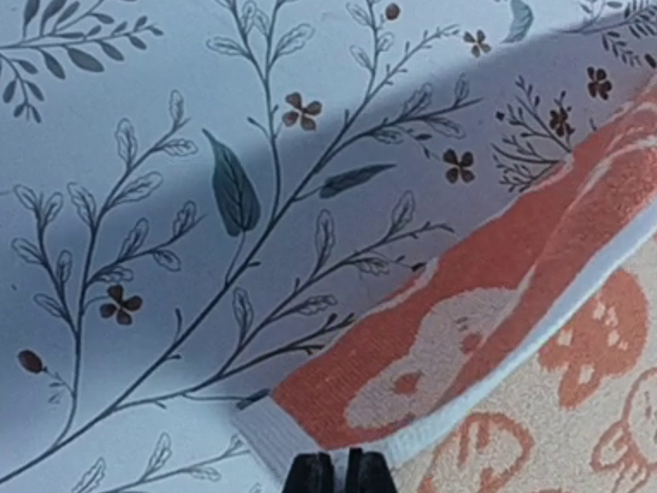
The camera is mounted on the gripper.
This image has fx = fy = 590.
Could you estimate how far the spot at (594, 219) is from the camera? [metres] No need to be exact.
About 0.17 m.
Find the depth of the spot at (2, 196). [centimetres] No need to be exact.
Around 16 cm.
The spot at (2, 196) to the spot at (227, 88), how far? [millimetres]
81 mm or so.
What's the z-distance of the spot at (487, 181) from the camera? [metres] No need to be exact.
Somewhere near 0.22 m.
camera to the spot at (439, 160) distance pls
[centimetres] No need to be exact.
It's about 21 cm away.
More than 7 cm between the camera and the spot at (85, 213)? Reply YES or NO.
YES.
